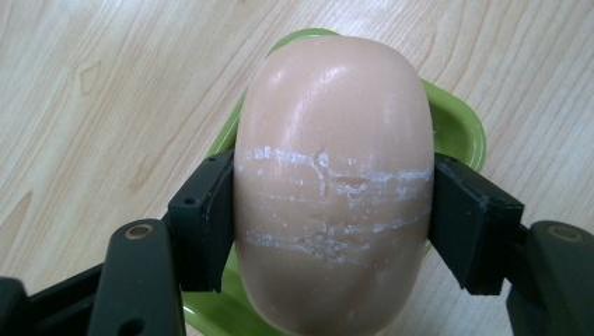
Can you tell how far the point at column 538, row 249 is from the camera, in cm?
6.0 centimeters
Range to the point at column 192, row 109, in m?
0.162 meters
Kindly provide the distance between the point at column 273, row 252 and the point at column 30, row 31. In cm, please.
21.1 centimeters
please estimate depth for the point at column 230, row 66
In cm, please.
16.1 centimeters
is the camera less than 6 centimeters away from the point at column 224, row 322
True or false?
false
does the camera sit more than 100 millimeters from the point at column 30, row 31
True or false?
true
